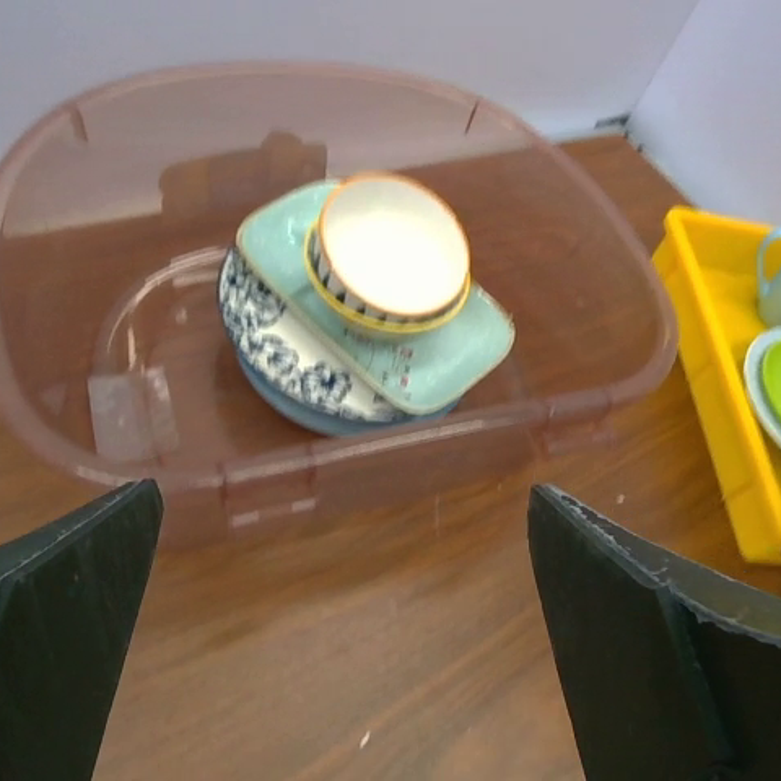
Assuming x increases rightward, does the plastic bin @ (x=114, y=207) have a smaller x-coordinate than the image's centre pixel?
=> Yes.
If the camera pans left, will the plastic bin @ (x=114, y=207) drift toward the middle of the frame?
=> Yes.
